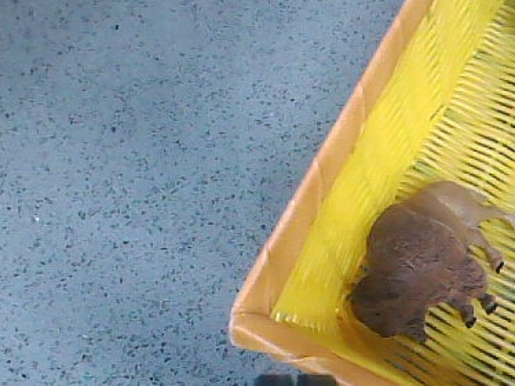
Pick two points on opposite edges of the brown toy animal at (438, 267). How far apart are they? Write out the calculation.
Real span ≈ 5.6 cm
Edges: (368, 237), (487, 288)
Apparent span = √((487 − 368)² + (288 − 237)²) = 129 px
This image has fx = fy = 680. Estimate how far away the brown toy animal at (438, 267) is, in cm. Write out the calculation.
Distance = focal length × real span / apparent span = 680 × 5.6 / 129 = 29.5 cm
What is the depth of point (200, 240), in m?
0.335
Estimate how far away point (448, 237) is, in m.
0.294
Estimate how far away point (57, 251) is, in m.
0.329
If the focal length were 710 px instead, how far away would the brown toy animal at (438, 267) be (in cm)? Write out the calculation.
Distance = focal length × real span / apparent span = 710 × 5.6 / 129 = 30.8 cm
